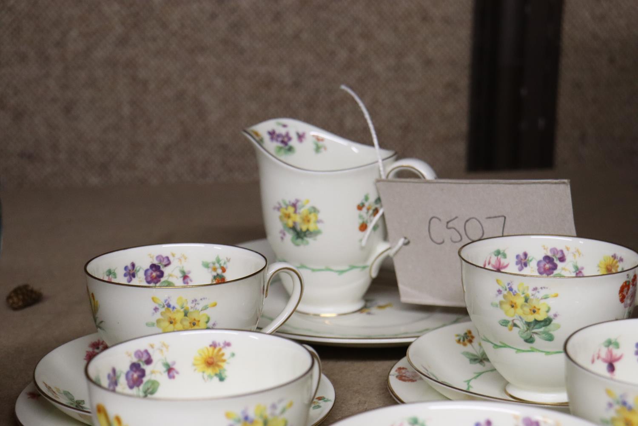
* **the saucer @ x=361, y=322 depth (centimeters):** 64
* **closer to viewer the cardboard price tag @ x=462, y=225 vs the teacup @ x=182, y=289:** teacup
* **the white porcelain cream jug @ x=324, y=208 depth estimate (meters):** 0.64
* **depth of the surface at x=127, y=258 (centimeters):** 57
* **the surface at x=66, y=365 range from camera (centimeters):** 54
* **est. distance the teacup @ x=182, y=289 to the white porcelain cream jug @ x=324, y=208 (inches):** 6
